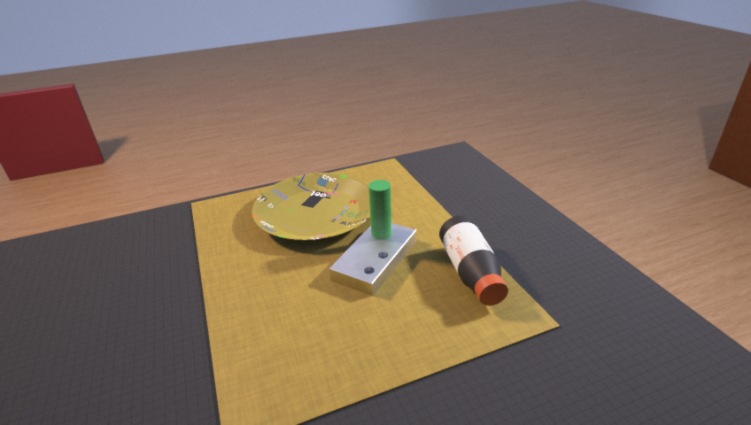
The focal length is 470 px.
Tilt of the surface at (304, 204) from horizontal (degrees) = 0
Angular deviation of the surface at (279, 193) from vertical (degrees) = 61
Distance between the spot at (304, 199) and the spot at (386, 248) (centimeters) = 17.6
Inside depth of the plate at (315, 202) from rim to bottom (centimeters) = 1.4
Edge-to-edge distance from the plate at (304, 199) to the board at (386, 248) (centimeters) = 1.0
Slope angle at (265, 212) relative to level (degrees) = 29
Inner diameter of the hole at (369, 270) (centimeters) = 1.2
